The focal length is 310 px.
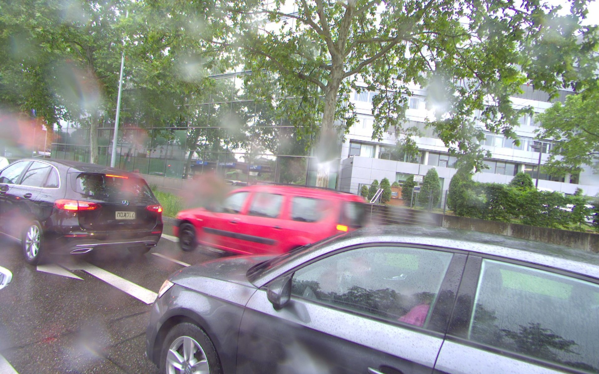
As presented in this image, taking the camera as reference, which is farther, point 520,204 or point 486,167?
point 520,204

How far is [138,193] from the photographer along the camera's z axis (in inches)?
198

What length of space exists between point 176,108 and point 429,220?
16.4 m

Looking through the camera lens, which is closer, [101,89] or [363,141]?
[101,89]

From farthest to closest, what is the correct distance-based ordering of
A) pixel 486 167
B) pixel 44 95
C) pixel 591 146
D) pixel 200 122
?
pixel 200 122, pixel 591 146, pixel 44 95, pixel 486 167

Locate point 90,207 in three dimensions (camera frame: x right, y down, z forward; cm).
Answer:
(-300, 17, 439)

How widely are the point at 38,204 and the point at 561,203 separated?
714 inches

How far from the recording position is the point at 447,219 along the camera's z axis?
52.6ft

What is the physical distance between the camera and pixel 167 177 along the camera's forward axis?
2831 cm

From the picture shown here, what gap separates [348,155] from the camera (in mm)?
43628

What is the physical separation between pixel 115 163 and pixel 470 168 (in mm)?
15046

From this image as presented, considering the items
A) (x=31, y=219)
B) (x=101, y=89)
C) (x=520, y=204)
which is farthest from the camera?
(x=101, y=89)

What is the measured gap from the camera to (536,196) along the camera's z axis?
14.5 m

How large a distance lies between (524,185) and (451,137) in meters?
12.1

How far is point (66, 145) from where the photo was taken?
39.6m

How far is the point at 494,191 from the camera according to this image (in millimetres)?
15124

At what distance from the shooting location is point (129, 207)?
4983mm

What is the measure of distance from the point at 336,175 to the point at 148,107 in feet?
39.6

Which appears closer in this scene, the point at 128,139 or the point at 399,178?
the point at 399,178

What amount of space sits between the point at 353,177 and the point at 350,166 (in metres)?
1.74

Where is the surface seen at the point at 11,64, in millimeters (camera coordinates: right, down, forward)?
(-12858, -5585, 13672)

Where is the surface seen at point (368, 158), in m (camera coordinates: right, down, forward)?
(8.33, -4.30, 37.67)

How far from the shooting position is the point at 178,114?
68.5 ft
